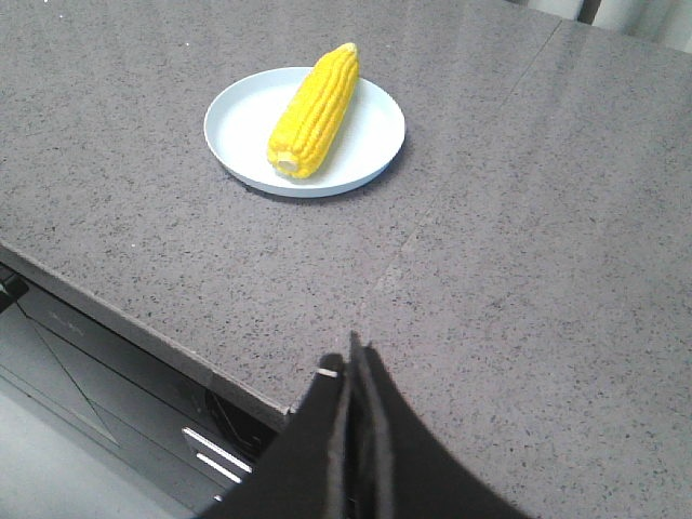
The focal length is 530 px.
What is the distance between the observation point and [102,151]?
1.580 feet

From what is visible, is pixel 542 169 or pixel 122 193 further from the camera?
pixel 542 169

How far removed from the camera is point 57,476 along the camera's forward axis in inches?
44.09

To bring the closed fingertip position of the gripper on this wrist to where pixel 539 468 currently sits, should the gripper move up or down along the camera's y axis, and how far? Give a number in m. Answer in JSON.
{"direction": "down", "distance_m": 0.098}

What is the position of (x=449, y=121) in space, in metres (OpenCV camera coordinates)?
(0.107, -0.126, 0.535)

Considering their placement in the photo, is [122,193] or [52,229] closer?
[52,229]

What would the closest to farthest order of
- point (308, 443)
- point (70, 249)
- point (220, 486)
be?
1. point (308, 443)
2. point (70, 249)
3. point (220, 486)

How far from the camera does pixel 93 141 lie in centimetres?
49.1

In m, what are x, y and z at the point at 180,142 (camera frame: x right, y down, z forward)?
(-0.151, -0.097, 0.495)

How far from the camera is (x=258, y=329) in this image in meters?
0.37

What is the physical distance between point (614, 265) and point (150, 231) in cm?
36.5

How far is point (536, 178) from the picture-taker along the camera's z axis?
48.2 centimetres

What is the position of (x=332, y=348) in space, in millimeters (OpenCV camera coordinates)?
(-7, 69, 359)

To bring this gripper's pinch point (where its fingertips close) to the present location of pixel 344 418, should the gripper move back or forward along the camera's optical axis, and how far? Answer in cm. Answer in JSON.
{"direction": "back", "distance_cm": 3.1}

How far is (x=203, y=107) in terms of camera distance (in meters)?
0.53

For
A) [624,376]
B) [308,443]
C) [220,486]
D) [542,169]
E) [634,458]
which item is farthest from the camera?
[220,486]

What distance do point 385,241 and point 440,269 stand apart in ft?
0.16

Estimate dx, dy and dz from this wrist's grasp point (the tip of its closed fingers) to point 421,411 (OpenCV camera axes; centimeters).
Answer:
(4.6, 7.1, 21.7)

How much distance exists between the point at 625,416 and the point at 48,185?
0.47 metres

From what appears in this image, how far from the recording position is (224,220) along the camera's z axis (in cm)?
43.3

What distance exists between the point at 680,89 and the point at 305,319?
50.7 centimetres

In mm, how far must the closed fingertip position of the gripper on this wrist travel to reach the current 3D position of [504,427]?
246

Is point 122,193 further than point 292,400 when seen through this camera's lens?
Yes

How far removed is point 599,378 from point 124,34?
1.956 ft

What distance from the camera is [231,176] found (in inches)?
18.41

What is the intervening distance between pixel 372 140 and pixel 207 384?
268 mm

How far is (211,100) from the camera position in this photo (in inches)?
21.32
